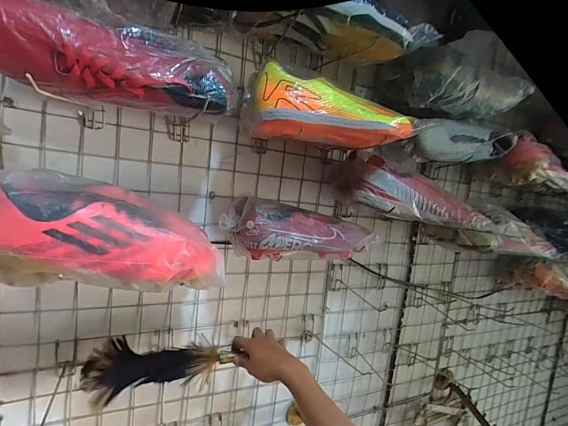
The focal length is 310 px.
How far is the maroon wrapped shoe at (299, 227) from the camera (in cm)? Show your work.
Edge pixels: (222, 213), (364, 251)
Actual size parallel to the image plane ~ 25.4 cm
Apparent size = sqrt((364 - 222)**2 + (251 - 213)**2) = 147 px
Distance = focal length * actual size / apparent size = 310 * 25.4 / 147 = 53.6 cm
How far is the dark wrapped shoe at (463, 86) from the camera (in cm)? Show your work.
Edge pixels: (375, 74), (534, 91)
Actual size parallel to the image plane ~ 32.4 cm
Apparent size = sqrt((534 - 375)**2 + (91 - 74)**2) = 160 px
Distance = focal length * actual size / apparent size = 310 * 32.4 / 160 = 62.8 cm
